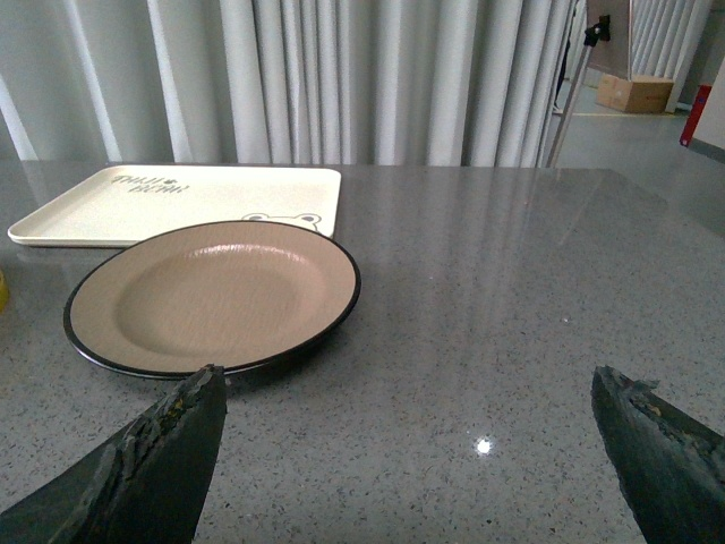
The depth of the surface at (x=500, y=401) is 32.0 centimetres.
The depth of the small specular hotspot at (x=485, y=445) is 28.7 centimetres.
The depth of the surface at (x=368, y=258) is 50.3 centimetres.
The depth of the surface at (x=153, y=282) is 40.0 centimetres.
The depth of the surface at (x=425, y=405) is 31.7 centimetres.
The depth of the surface at (x=290, y=98) is 73.9 centimetres.
From the viewpoint of this photo, the surface at (x=45, y=258) is 49.3 centimetres away.
The picture puts the surface at (x=525, y=274) at a depth of 47.6 centimetres.
